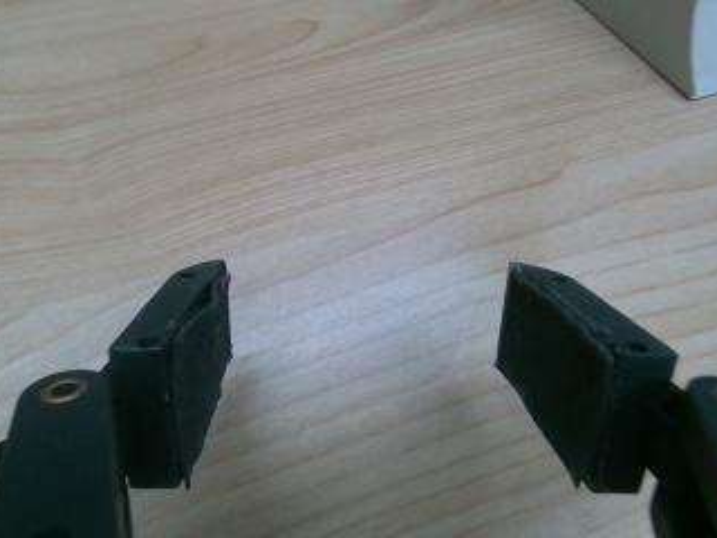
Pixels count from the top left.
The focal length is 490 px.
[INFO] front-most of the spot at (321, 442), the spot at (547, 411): The spot at (547, 411)
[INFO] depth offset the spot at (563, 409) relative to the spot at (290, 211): -6.1 cm
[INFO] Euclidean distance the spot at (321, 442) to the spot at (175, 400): 4.9 cm
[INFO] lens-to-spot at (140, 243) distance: 12.8 cm
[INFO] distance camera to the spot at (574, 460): 7.4 cm
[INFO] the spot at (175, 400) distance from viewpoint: 6.7 cm
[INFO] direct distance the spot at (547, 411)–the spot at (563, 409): 0.4 cm
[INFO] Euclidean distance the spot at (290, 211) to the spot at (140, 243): 4.2 cm
